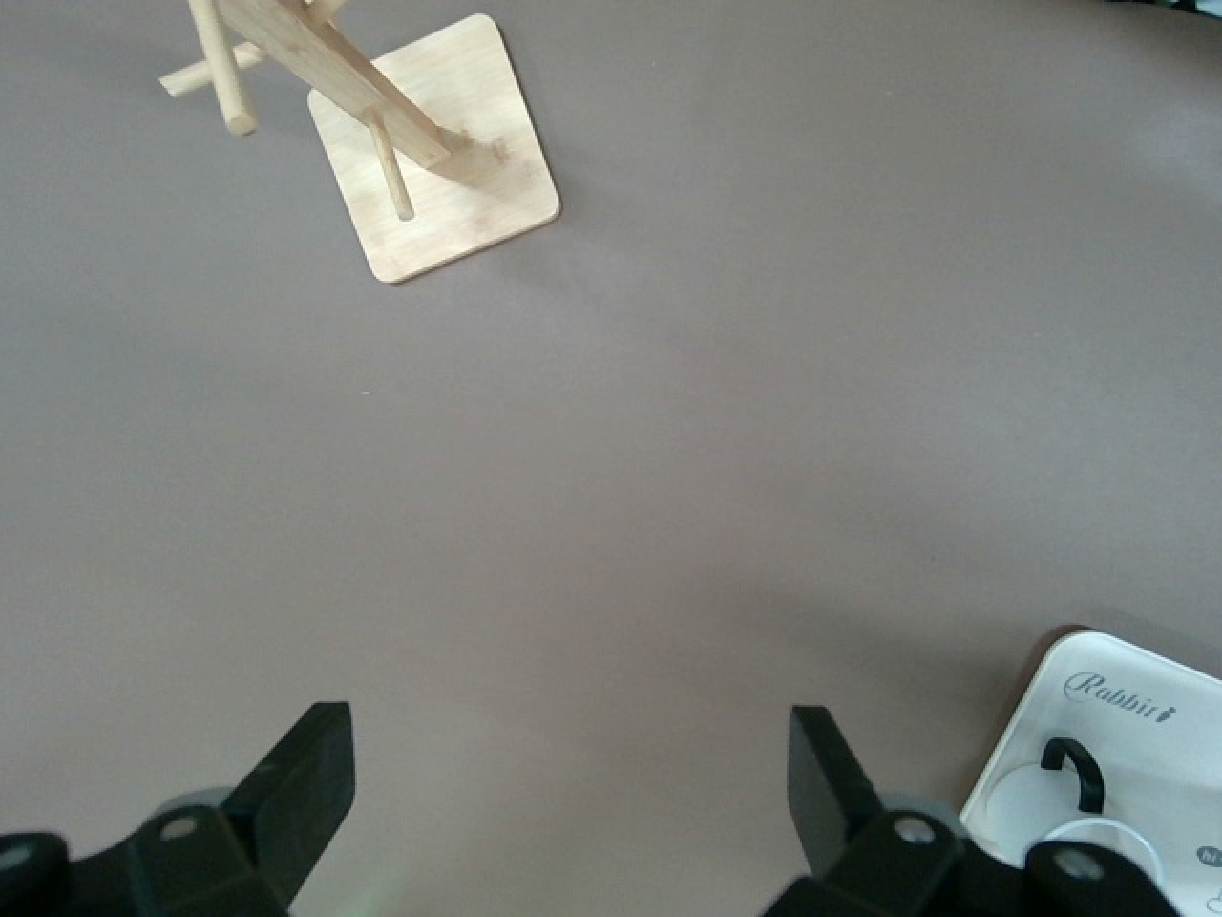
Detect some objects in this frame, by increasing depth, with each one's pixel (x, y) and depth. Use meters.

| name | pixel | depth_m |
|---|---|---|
| black object | [1091, 782] | 0.532 |
| wooden mug rack | [434, 151] | 0.557 |
| white rectangular tray | [1152, 723] | 0.596 |

